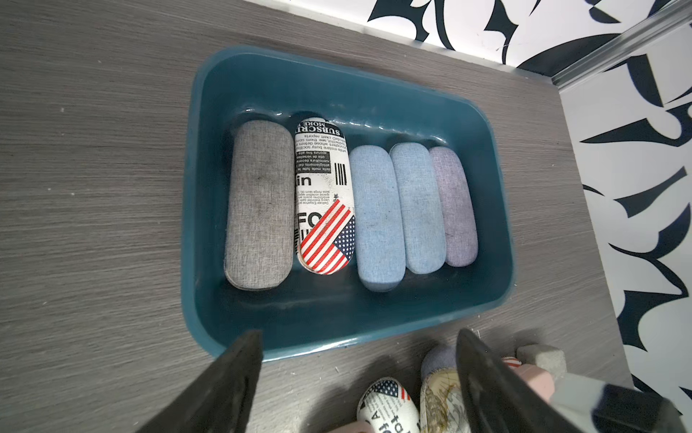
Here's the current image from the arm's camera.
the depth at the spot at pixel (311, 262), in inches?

about 9.2 inches

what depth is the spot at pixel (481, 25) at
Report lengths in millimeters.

about 432 millimeters

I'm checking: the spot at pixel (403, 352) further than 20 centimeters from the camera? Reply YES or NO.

YES

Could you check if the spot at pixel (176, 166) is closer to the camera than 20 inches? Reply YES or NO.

YES

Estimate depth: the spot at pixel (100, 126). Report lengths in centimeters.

about 22.3 centimeters

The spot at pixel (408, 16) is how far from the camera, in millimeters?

about 390 millimeters

